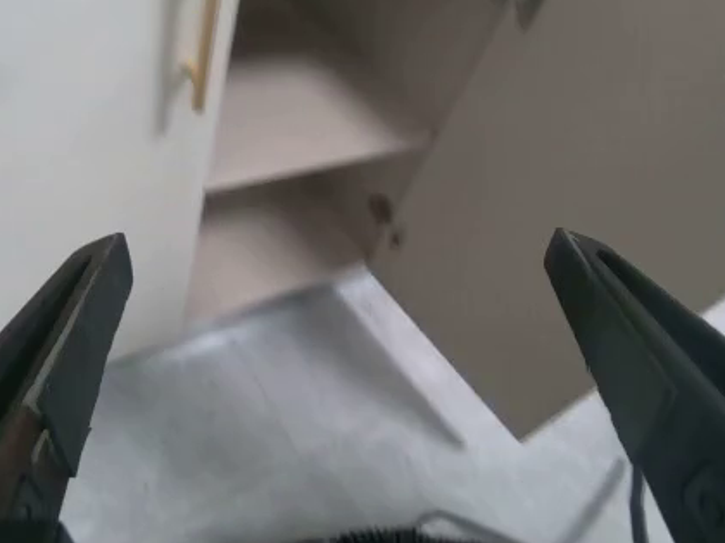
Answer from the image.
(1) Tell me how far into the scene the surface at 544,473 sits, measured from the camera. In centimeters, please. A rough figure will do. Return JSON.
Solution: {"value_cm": 104}
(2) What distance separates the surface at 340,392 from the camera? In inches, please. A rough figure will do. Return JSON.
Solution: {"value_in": 39}
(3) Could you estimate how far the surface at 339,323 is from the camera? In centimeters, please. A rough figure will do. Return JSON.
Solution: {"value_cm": 107}
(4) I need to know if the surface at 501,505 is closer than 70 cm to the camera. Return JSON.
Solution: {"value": false}
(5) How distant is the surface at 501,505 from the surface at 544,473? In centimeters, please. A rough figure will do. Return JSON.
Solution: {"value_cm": 12}
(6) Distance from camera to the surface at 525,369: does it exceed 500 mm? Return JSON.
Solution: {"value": true}
